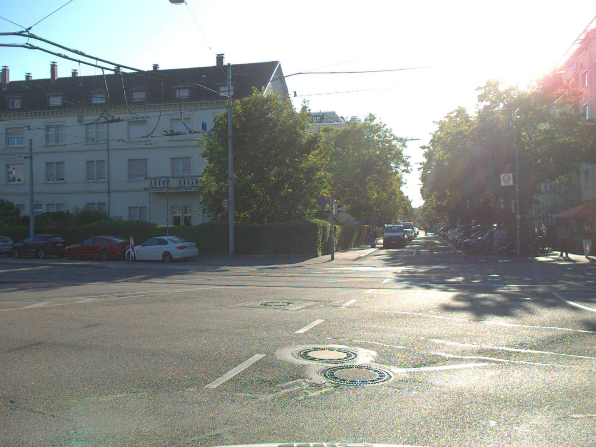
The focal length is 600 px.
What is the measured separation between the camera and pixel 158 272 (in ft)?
76.2

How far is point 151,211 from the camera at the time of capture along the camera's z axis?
57.1 meters

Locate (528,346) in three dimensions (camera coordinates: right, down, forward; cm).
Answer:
(298, 152, 779)

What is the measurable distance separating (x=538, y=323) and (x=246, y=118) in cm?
3056

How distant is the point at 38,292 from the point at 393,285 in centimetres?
923

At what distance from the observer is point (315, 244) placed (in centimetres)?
3413

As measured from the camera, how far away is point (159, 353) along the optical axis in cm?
706

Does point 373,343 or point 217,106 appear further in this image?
point 217,106

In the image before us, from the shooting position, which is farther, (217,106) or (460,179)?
(217,106)

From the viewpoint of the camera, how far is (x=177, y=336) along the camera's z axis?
8138 millimetres

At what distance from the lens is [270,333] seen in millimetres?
8362

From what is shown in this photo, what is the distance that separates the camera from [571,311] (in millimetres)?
10731

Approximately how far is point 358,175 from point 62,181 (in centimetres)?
3291

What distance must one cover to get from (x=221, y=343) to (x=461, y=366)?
2.98 metres

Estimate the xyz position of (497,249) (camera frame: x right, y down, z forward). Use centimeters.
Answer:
(1194, 148, 3611)

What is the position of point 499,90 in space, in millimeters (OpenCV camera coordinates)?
(12427, -7840, 37196)

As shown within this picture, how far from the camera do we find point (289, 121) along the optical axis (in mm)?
38660

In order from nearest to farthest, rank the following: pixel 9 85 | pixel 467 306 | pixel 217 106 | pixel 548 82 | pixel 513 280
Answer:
pixel 467 306, pixel 513 280, pixel 548 82, pixel 217 106, pixel 9 85

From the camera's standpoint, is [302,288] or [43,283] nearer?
[302,288]

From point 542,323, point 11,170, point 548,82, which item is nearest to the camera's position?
point 542,323

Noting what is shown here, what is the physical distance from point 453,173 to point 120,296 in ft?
122

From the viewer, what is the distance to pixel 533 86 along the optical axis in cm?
3665

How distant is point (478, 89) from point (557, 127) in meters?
4.98
